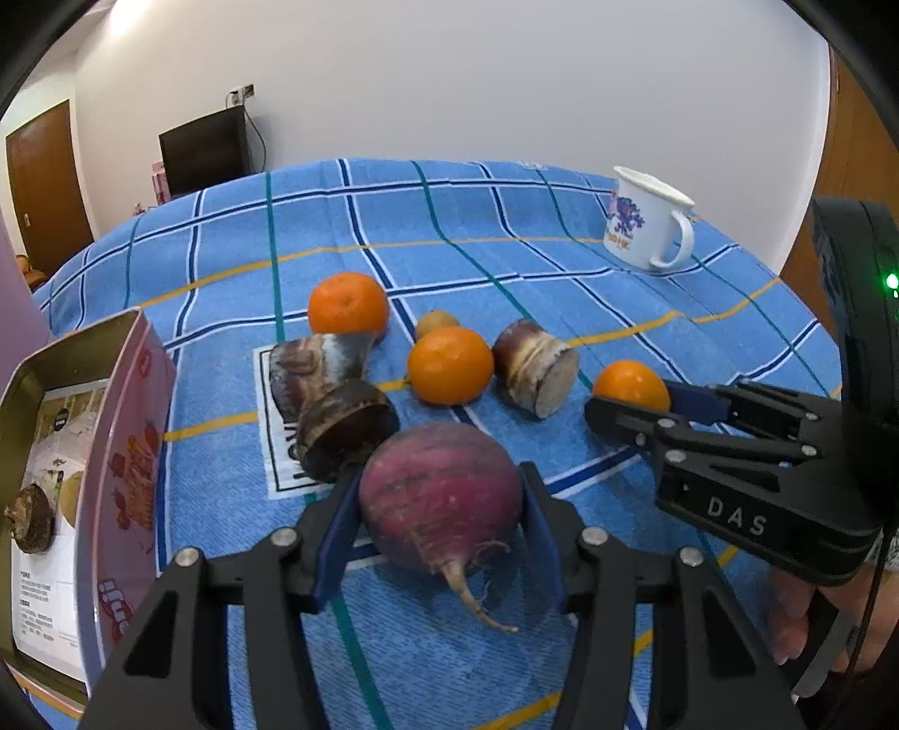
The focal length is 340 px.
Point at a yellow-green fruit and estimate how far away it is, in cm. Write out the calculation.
Location: (432, 320)
Edges: (415, 329), (452, 315)
Apparent size = sqrt((452 - 415)**2 + (329 - 315)**2) = 40 px
Actual size ~ 2.1 cm
Distance from the camera = focal length * actual size / apparent size = 340 * 2.1 / 40 = 17.9 cm
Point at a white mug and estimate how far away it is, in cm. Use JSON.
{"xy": [647, 214], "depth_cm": 27.1}
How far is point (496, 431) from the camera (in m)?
0.16
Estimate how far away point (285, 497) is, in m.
0.13
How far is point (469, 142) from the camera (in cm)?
104.9
